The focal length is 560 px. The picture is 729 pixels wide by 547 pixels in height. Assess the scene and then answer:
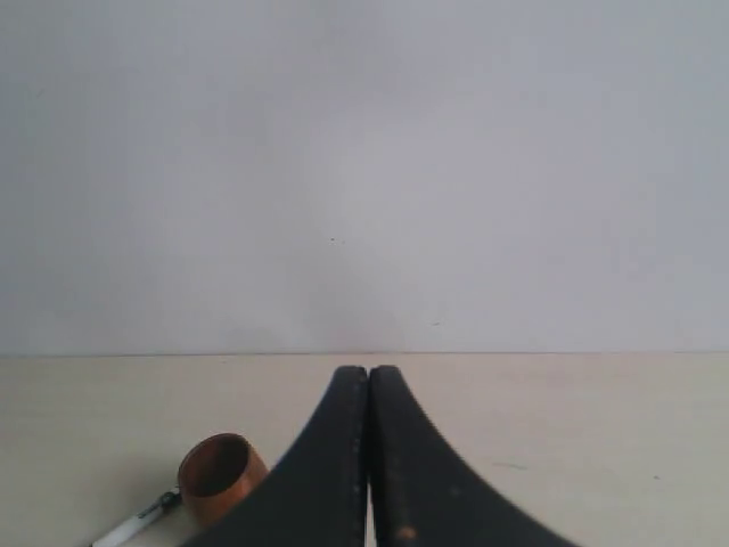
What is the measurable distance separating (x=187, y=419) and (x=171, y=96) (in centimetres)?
36.2

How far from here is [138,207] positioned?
23.72 inches

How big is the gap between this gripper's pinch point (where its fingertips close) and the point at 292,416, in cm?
52.6

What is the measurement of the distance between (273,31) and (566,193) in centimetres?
27.9

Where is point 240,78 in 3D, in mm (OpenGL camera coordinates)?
(-104, 149, -483)

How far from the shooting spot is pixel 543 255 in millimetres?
536

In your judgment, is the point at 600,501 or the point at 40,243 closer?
the point at 600,501

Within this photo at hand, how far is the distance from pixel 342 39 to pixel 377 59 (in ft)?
0.103

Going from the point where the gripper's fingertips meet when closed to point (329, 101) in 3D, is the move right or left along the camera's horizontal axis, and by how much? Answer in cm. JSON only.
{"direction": "left", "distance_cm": 2.9}

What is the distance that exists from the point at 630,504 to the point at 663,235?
22.8 centimetres

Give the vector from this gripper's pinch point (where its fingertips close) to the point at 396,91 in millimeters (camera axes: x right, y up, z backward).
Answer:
(26, 164, -337)

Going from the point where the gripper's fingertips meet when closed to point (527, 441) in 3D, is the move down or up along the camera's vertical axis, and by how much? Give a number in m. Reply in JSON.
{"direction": "down", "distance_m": 0.145}

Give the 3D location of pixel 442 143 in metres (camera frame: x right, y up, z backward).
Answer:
(0.068, 0.093, -0.481)

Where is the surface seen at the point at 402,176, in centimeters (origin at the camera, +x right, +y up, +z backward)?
(3.6, 6.9, -51.0)

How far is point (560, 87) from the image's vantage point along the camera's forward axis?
0.427 m

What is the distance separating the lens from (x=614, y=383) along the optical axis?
22.16 inches

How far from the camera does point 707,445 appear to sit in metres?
0.489

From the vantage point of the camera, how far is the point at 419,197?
0.521m

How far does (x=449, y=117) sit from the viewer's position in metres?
0.463

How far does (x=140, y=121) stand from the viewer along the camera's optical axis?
53.8 cm

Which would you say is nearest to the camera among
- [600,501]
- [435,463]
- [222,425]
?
[435,463]

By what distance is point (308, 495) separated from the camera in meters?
0.071

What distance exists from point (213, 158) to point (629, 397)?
463 millimetres

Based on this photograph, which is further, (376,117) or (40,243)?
(40,243)

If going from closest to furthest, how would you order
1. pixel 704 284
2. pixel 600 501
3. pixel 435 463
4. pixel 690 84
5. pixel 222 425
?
pixel 435 463, pixel 690 84, pixel 600 501, pixel 704 284, pixel 222 425

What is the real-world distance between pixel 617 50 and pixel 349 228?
0.278m

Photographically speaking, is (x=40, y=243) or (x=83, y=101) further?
(x=40, y=243)
